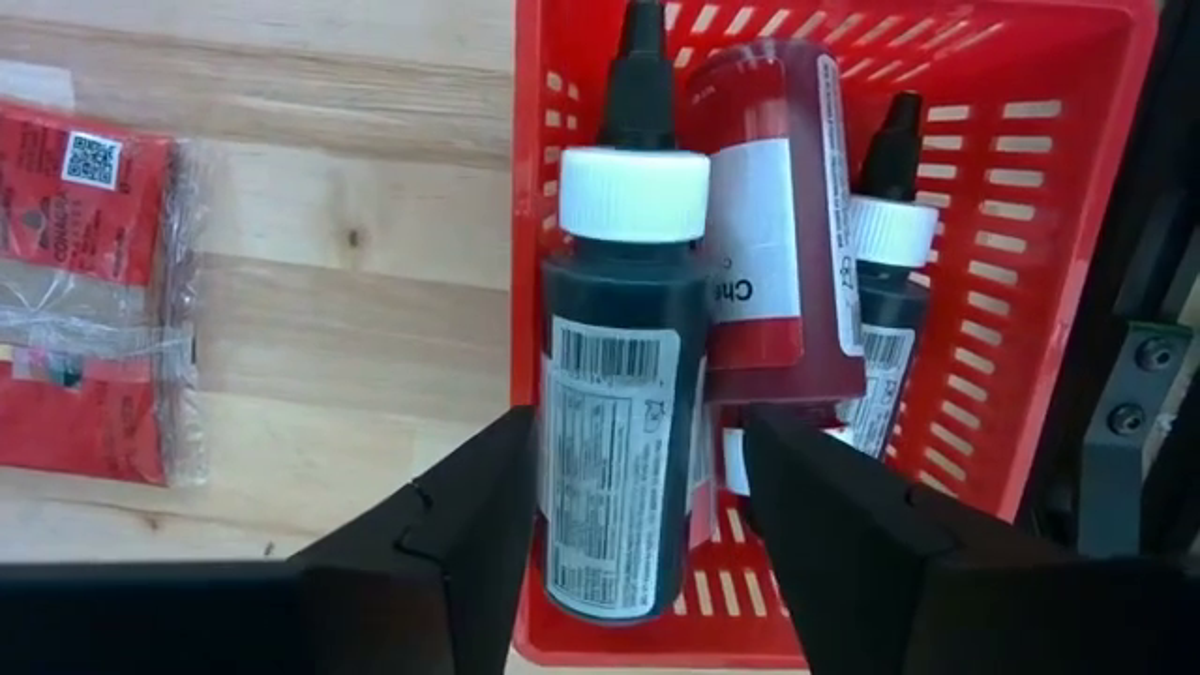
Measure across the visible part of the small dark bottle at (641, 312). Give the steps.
Actual size ~ 2.9 cm
Edge pixels: (546, 312), (705, 312)
Apparent size = 705 - 546 = 159 px
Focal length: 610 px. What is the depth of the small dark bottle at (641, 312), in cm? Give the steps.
Depth = focal length * actual size / apparent size = 610 * 2.9 / 159 = 11.1 cm
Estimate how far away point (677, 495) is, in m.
0.123
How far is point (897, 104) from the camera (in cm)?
13.9
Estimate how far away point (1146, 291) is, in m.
0.161
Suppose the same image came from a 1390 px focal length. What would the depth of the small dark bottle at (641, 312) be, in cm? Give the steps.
Depth = focal length * actual size / apparent size = 1390 * 2.9 / 159 = 25.4 cm
